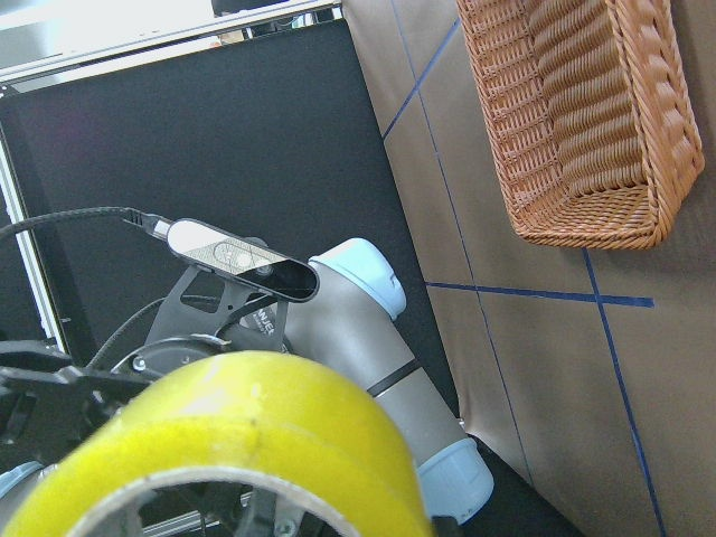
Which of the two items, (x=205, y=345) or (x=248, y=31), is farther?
(x=248, y=31)

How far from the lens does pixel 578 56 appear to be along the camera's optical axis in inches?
18.82

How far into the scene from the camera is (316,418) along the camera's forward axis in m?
0.114

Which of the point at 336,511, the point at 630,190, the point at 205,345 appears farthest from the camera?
the point at 630,190

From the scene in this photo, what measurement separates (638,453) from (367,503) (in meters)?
0.609

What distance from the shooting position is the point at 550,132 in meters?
0.551

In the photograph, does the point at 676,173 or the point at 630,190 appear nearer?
the point at 676,173

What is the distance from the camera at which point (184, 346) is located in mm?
295

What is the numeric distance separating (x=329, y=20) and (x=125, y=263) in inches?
31.84

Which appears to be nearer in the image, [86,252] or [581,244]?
[581,244]

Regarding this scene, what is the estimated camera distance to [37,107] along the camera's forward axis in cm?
126.9

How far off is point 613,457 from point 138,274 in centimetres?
110.0

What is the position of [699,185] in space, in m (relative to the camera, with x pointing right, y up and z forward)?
(0.261, 0.063, 0.395)

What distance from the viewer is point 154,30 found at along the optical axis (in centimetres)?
127.0

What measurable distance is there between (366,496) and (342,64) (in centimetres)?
137.3

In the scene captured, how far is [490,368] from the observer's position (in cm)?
103.7

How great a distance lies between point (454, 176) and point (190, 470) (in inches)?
33.80

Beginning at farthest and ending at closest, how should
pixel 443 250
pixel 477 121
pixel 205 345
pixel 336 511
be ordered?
pixel 443 250
pixel 477 121
pixel 205 345
pixel 336 511

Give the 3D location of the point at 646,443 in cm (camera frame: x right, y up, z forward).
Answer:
(31.7, -19.6, 57.1)

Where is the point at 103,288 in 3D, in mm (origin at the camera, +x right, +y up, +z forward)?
(-630, -52, 1273)

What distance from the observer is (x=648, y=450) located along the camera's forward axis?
0.571 metres

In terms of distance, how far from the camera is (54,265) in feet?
4.136

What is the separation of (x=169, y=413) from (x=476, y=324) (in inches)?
38.61
